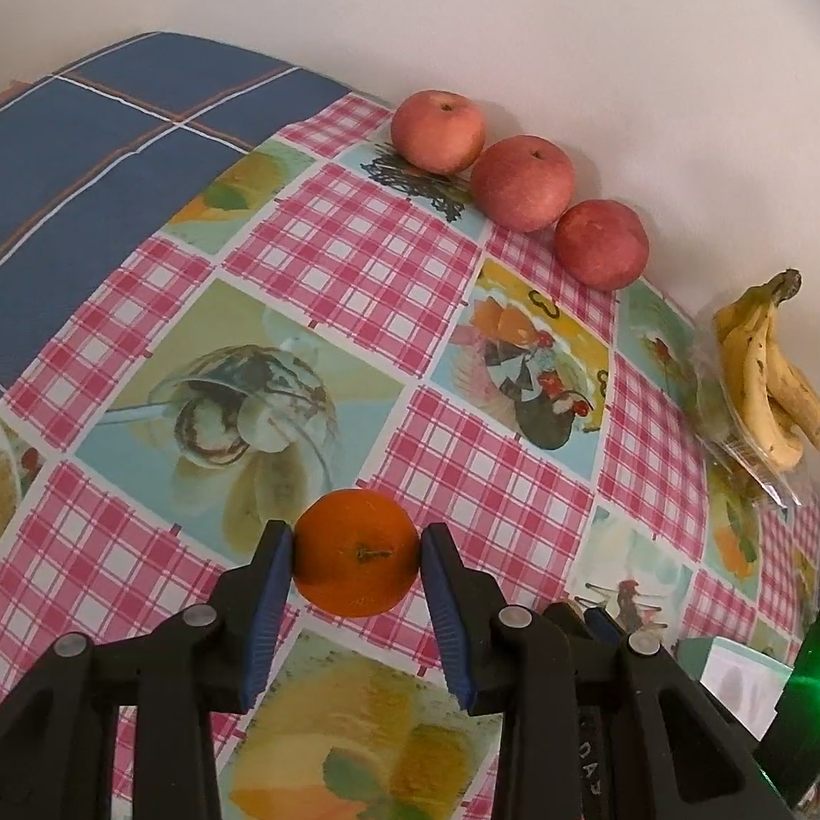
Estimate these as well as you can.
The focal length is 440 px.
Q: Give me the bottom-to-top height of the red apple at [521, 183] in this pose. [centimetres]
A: 6.0
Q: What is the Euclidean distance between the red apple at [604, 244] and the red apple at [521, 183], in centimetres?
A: 7.5
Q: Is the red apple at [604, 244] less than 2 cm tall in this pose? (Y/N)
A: N
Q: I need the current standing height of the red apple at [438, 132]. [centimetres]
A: 5.3
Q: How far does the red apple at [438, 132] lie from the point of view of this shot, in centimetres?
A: 26.5
